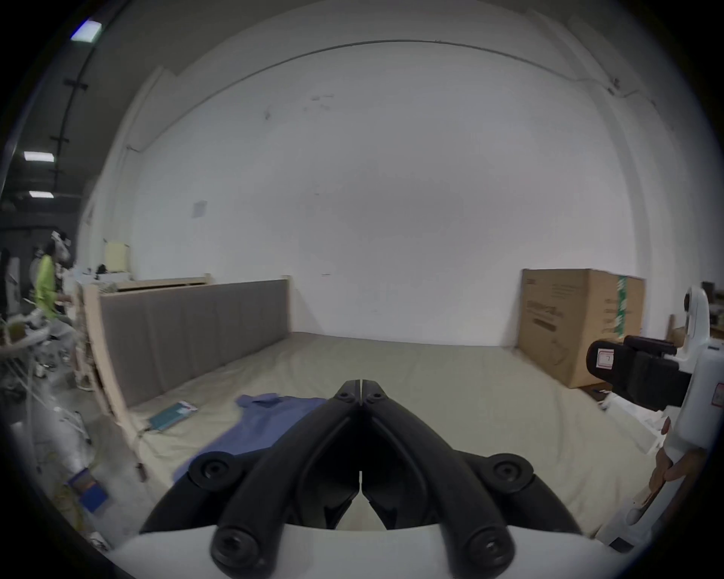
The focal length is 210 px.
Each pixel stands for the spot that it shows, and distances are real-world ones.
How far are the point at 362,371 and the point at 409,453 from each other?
0.860 m

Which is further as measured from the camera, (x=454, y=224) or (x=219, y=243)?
(x=219, y=243)

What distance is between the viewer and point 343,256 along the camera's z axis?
134.6cm

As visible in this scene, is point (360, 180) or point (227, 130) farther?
point (227, 130)

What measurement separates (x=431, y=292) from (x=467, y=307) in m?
0.242

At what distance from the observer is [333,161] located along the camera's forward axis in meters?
1.306

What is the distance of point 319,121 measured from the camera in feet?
4.258

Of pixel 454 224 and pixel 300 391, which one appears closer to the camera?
pixel 300 391

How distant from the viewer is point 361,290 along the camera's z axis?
52.72 inches

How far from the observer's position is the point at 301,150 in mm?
1345

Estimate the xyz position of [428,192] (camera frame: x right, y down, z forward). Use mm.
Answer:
(411, -604, 1198)

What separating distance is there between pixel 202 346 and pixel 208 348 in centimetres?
3.2

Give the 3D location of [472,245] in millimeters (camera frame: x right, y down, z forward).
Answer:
(664, -270, 1172)

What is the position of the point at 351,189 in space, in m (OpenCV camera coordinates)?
(-0.070, -0.659, 1.297)

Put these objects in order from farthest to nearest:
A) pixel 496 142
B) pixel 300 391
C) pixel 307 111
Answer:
1. pixel 307 111
2. pixel 496 142
3. pixel 300 391

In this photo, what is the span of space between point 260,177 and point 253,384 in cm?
150.8

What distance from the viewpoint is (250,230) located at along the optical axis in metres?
1.478

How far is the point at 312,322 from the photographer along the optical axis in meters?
1.426

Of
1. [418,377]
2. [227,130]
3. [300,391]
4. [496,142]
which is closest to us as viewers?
[300,391]

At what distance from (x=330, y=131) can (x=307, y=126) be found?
0.231m

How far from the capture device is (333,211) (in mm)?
1335

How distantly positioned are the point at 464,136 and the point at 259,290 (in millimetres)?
1624

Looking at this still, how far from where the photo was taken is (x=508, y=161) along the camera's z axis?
1.048 m
